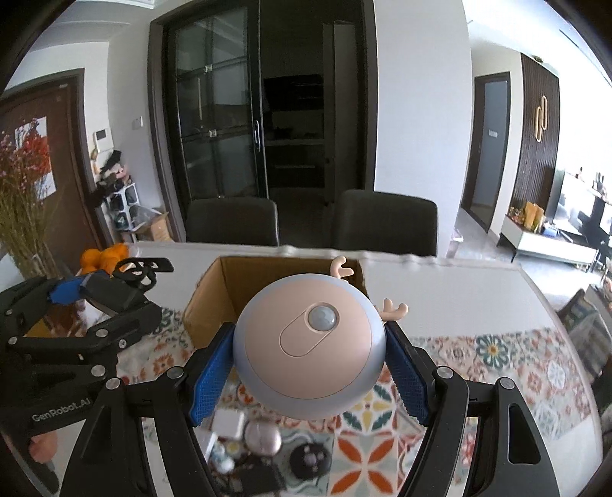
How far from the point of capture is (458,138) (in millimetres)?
1065

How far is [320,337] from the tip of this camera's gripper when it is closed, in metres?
0.044

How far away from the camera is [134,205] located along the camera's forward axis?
150.8 centimetres

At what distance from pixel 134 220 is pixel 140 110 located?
35.53 inches

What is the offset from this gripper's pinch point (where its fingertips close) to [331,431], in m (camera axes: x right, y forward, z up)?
(0.030, 0.143, -0.202)

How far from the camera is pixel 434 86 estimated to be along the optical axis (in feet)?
3.007

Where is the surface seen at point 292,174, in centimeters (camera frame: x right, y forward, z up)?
(-24.5, 317.5, 125.3)

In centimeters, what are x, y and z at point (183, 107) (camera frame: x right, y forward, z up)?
(-90.9, 124.1, 112.4)

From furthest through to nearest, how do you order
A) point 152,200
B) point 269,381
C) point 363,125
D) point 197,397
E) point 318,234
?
point 318,234 → point 152,200 → point 363,125 → point 269,381 → point 197,397

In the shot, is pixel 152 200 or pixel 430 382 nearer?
pixel 430 382

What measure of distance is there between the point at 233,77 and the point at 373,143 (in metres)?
1.009

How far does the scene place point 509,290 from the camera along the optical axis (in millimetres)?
482

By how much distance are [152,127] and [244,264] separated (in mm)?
1698

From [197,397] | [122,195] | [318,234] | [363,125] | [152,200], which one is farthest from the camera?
[318,234]

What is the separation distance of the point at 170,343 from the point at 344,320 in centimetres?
44.5

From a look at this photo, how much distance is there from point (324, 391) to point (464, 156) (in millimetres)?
1575

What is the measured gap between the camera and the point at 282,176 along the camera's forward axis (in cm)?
319.7

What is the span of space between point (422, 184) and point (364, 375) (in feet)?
4.832

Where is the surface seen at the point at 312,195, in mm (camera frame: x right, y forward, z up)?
(45, 3115, 920)

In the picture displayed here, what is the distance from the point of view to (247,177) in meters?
1.526

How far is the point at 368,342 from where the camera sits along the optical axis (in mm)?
88

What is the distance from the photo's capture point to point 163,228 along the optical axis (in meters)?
1.633

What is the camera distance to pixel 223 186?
1.588m

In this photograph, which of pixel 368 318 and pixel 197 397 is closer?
pixel 197 397

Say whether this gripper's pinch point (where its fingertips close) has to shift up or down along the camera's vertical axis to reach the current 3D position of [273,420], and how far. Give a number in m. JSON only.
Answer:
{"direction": "down", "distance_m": 0.193}

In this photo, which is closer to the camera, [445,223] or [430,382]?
[430,382]

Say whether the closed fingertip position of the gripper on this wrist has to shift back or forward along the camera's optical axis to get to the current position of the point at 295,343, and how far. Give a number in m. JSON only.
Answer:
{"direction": "back", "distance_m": 0.044}
